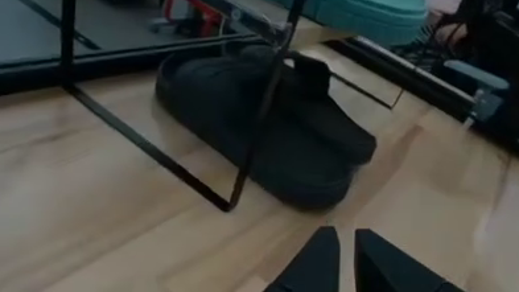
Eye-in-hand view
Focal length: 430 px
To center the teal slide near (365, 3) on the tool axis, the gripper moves 3 cm right and 7 cm up.
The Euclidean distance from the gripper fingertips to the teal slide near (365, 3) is 22 cm.
